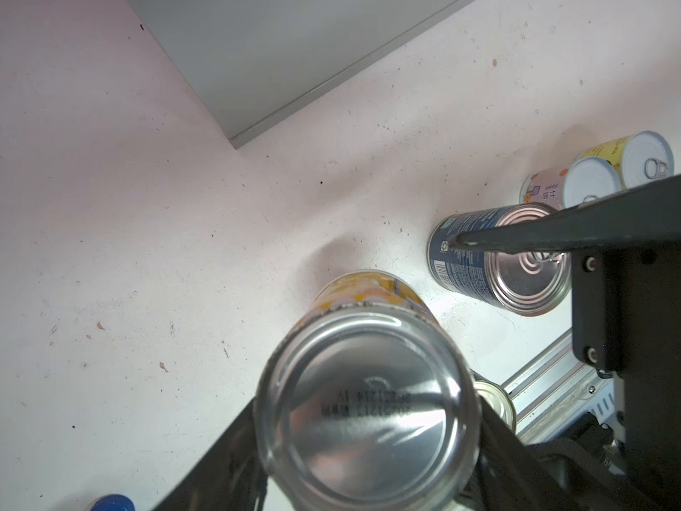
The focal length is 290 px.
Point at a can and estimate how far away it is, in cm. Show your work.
Location: (367, 412)
Opposite edges: (257, 390), (475, 390)
Size in the image = 475 - 257 = 218 px
Physical size ≈ 6.0 cm
Depth = focal length * physical size / size in the image = 290 * 6.0 / 218 = 8.0 cm
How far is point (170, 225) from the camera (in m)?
0.270
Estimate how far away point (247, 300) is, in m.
0.288
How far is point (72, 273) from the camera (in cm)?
25.5
